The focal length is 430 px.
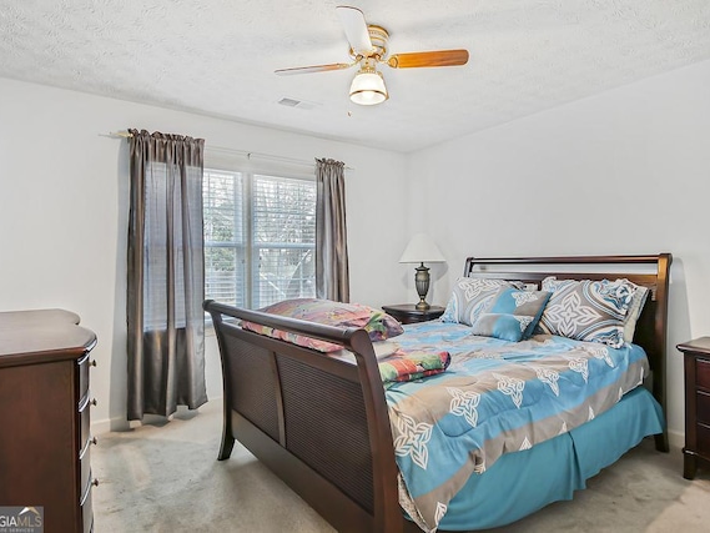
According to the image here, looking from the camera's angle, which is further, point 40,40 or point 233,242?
point 233,242

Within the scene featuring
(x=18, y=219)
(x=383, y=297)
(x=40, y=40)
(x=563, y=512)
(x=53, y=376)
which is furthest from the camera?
(x=383, y=297)

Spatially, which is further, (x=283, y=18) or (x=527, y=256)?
(x=527, y=256)

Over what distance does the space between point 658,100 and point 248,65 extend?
2.79 meters

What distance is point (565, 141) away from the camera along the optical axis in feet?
11.4

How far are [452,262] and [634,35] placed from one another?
8.32 ft

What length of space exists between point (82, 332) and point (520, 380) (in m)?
1.86

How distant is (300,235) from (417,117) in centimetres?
158

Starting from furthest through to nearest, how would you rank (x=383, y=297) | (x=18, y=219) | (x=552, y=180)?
(x=383, y=297), (x=552, y=180), (x=18, y=219)

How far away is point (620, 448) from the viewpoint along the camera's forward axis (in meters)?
2.43

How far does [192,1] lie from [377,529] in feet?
8.03

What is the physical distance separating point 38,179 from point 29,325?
1.80 meters

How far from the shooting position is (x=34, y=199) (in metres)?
3.07

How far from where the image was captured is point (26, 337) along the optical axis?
1.49 meters

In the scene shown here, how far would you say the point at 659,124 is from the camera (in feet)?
9.58

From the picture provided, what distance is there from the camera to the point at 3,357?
1222 millimetres

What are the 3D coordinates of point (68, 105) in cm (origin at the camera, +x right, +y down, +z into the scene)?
(-210, -118, 317)

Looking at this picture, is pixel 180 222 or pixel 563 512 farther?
pixel 180 222

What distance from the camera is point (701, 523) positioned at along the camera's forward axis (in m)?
1.97

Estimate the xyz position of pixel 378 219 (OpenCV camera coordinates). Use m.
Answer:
(0.27, -0.54, 4.85)

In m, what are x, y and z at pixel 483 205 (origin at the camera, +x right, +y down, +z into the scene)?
(1.26, -0.60, 4.16)

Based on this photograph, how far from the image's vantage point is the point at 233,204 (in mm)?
3926

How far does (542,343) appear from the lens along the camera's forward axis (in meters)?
2.73
